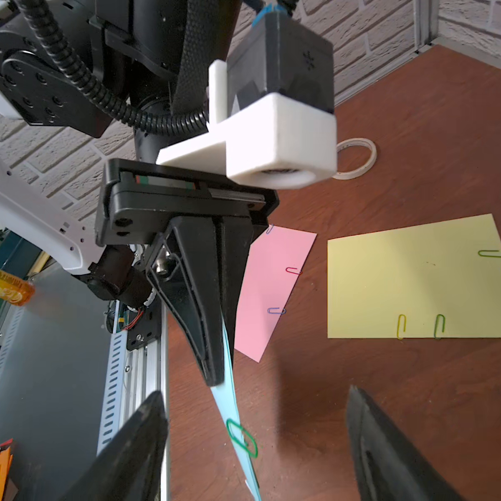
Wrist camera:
Prompt: Which direction and how far sideways to align the fingertips with the green paperclip at pixel (229, 421)? Use a full sentence.
Response: The side offset from the fingertips to the green paperclip at pixel (229, 421) works out to 1.6 cm left.

Prompt: whats the distance to the pink sheet at pixel (279, 249) from the gripper fingers
Use a full sentence.
Response: The straight-line distance between the gripper tips and the pink sheet at pixel (279, 249) is 39.3 cm.

Prompt: Exercise: find the lateral displacement from the fingertips to the yellow sheet at pixel (419, 280). Use a full sentence.
Response: The horizontal offset in the image from the tool tip to the yellow sheet at pixel (419, 280) is 20.2 cm right.

Prompt: Measured only along the gripper's pointing direction, how far away from the fingertips is the yellow sheet at pixel (419, 280)? Use a full sentence.
Response: Along the gripper's pointing direction, the yellow sheet at pixel (419, 280) lies ahead of the fingertips by 24.1 cm.

Prompt: Along the approach direction, how far is the green paperclip at pixel (229, 421) past the fingertips? Use a full sentence.
Response: Along the gripper's pointing direction, the green paperclip at pixel (229, 421) lies ahead of the fingertips by 3.1 cm.

